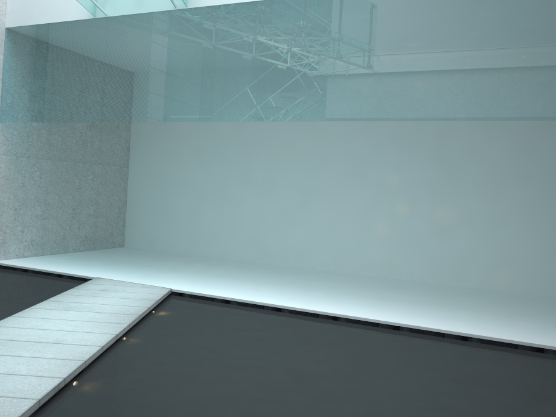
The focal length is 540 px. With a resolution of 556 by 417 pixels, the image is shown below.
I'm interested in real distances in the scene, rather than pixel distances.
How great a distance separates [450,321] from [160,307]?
2372mm

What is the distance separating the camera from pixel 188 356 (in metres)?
3.28

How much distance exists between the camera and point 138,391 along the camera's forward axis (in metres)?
2.70

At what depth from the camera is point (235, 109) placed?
4.82 m

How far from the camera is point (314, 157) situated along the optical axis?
22.8ft

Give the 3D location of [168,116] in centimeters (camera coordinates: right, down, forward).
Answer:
(-104, -88, 510)

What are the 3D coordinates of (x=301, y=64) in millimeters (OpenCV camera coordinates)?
(200, -1229, 4563)

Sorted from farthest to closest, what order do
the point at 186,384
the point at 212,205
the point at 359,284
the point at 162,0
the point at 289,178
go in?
the point at 212,205
the point at 289,178
the point at 359,284
the point at 162,0
the point at 186,384

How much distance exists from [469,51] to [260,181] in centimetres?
372

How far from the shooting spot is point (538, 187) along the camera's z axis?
5937 millimetres

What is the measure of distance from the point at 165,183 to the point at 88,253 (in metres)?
1.47

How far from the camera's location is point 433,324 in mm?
4293

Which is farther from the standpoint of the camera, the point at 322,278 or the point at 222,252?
the point at 222,252

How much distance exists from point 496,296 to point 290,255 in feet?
8.31

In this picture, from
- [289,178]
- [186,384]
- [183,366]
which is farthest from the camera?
[289,178]

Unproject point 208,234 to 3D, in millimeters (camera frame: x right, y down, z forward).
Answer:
(-979, 362, 7576)

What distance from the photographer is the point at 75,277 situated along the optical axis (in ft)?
18.2

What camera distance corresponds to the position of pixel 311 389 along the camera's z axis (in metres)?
2.87

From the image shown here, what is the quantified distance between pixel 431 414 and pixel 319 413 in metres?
0.55

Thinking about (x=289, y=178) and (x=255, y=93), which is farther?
(x=289, y=178)

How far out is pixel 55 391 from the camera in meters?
2.54

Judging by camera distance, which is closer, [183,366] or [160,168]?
[183,366]

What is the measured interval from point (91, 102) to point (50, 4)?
1.25 meters
